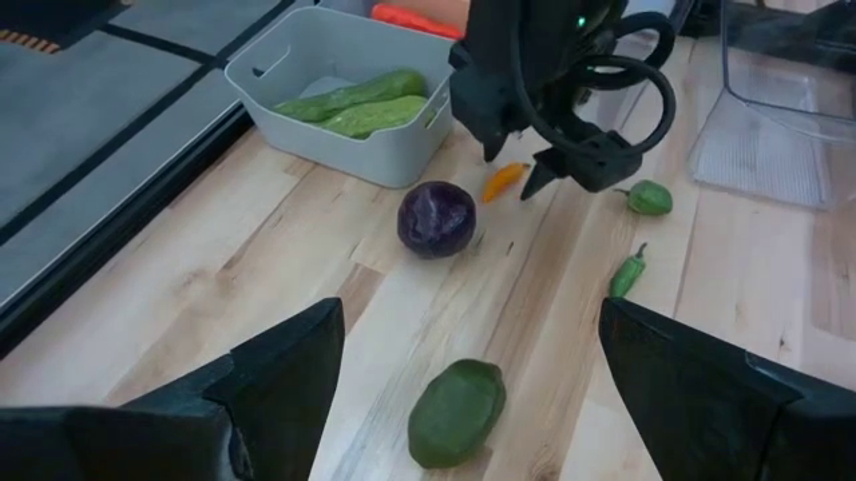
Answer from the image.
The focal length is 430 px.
- Using a camera-centered coordinate system with x right, y down, z forward, where is the small green pod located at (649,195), in m?
= 0.189, -0.043, 0.376
- Camera-frame coordinates of the small orange pepper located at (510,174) (x right, y down, z forward), in m?
= 0.074, -0.067, 0.410
